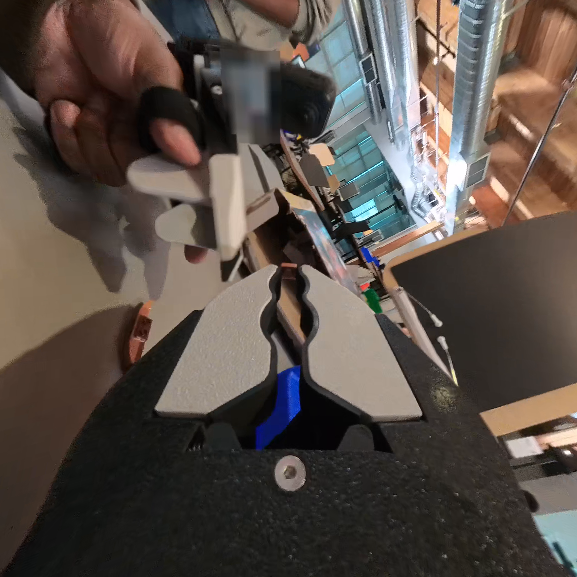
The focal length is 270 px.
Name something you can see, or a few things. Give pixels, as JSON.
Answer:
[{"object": "small brick", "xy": [288, 274]}]

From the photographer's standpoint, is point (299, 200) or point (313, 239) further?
point (299, 200)

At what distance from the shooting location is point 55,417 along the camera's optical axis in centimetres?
12.6

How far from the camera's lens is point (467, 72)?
9.023 ft

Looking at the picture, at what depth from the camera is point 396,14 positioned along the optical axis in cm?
401.4

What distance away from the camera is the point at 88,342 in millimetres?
152

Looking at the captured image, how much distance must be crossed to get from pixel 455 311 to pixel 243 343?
51.8cm

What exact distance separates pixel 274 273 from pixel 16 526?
13.6 centimetres

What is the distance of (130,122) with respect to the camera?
0.530 feet

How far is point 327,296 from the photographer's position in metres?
0.104

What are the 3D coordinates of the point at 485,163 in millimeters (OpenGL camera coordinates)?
(2815, 1787, -3790)

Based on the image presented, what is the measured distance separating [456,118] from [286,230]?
13.649 feet

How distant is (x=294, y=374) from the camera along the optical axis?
0.751ft

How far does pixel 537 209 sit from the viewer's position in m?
3.728

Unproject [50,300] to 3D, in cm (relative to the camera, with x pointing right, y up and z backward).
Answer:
(-12.7, -0.6, -14.5)

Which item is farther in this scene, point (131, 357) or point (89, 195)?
point (89, 195)

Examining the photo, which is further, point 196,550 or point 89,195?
point 89,195

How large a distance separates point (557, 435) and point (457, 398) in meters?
6.228
